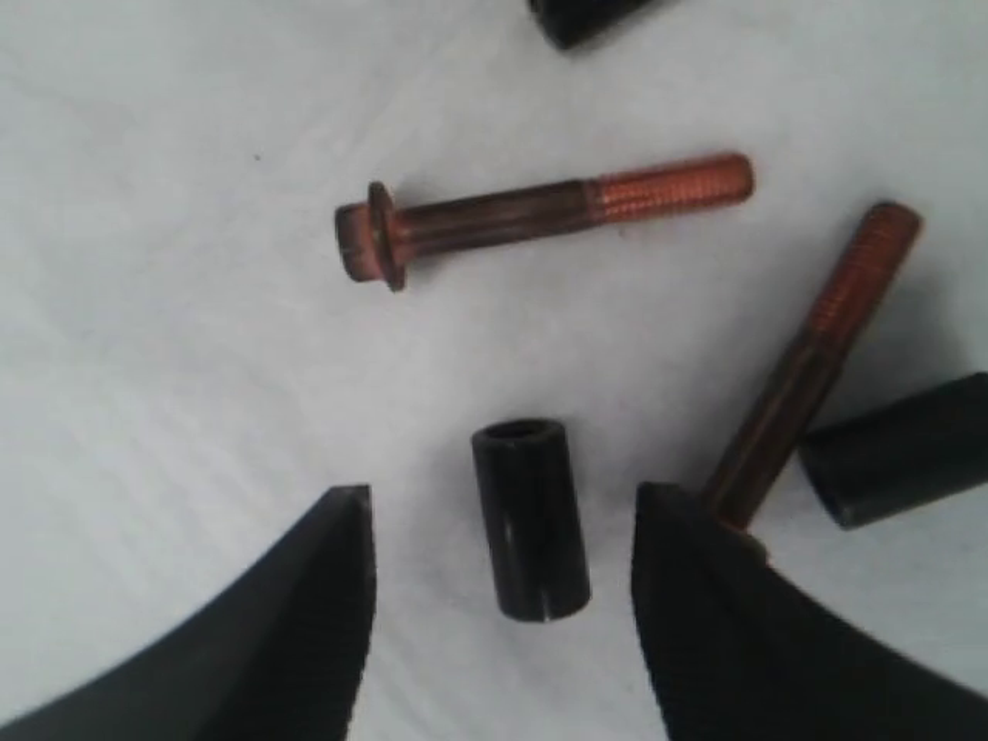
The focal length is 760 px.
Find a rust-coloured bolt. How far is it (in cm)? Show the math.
Position in the image: (382, 238)
Opposite edges: (338, 240), (683, 212)
Span in the image = √((683 − 338)² + (240 − 212)²) = 346 px
Actual span ≈ 6.1 cm
Distance from the camera = focal length × actual span / span in the image = 760 × 6.1 / 346 = 13.4 cm
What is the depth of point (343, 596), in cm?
9.8
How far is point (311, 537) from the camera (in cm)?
9.7
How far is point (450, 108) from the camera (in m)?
0.144
